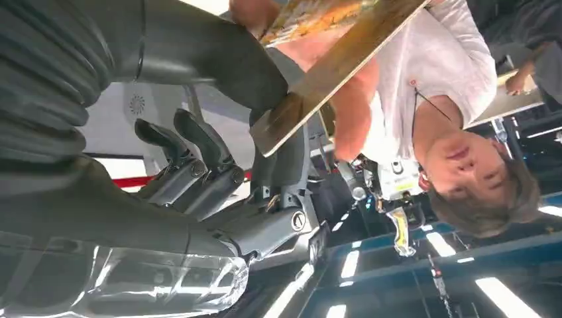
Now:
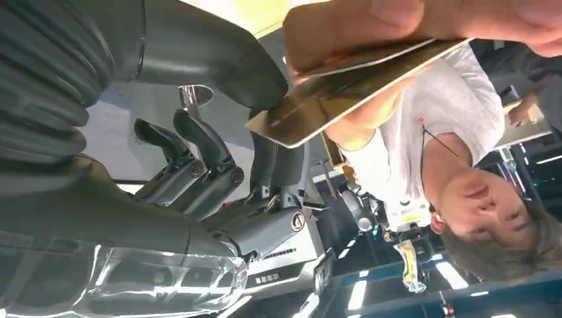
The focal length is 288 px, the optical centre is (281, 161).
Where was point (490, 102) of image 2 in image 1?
[484, 64]
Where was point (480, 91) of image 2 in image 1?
[475, 53]
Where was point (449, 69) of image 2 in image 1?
[445, 32]
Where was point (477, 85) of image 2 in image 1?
[472, 47]
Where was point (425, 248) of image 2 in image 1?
[416, 217]
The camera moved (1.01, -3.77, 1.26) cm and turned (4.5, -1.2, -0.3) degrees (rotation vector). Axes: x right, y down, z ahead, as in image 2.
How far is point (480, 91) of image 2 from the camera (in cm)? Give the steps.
Match in image 1: (475, 53)
Lens distortion: small
With the camera's turn undone = (475, 53) rotated by (-4.5, 1.2, 0.3) degrees = (479, 78)
Disparity in y = 78 − 91 = -13 px
Pixels from centre = 78 − 161 = -83 px
Depth = (focal length × move down − pixels from centre × move ahead) / disparity = (288 × (-3.77) − (-83) × 1.26) / (-13) = (-1085.76 − (-104.58)) / (-13) = -981.18 / (-13) = 75.5 cm
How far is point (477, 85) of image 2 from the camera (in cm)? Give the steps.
Match in image 1: (472, 47)
Lens distortion: small
With the camera's turn undone = (472, 47) rotated by (-4.5, 1.2, 0.3) degrees = (476, 72)
Disparity in y = 72 − 85 = -13 px
Pixels from centre = 72 − 161 = -89 px
Depth = (focal length × move down − pixels from centre × move ahead) / disparity = (288 × (-3.77) − (-89) × 1.26) / (-13) = (-1085.76 − (-112.14)) / (-13) = -973.62 / (-13) = 74.9 cm
